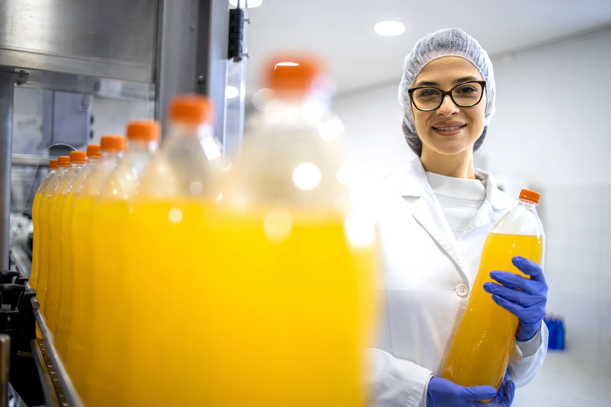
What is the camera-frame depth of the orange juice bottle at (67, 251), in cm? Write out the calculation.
Edge pixels: (93, 145), (58, 351)
True size across the line of sight ~ 25.2 cm
Apparent size = sqrt((93 - 58)**2 + (351 - 145)**2) = 209 px
Focal length ~ 440 px
Distance from the camera = focal length * true size / apparent size = 440 * 25.2 / 209 = 53.1 cm
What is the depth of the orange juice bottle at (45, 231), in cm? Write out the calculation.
Edge pixels: (62, 156), (36, 296)
True size across the line of sight ~ 22.1 cm
Apparent size = sqrt((62 - 36)**2 + (296 - 156)**2) = 142 px
Distance from the camera = focal length * true size / apparent size = 440 * 22.1 / 142 = 68.5 cm
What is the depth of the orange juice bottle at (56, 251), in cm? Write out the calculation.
Edge pixels: (78, 151), (47, 322)
True size across the line of sight ~ 24.0 cm
Apparent size = sqrt((78 - 47)**2 + (322 - 151)**2) = 174 px
Distance from the camera = focal length * true size / apparent size = 440 * 24.0 / 174 = 60.7 cm
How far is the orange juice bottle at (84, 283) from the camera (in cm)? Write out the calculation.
Edge pixels: (111, 135), (74, 385)
True size across the line of sight ~ 26.9 cm
Apparent size = sqrt((111 - 74)**2 + (385 - 135)**2) = 253 px
Distance from the camera = focal length * true size / apparent size = 440 * 26.9 / 253 = 46.8 cm
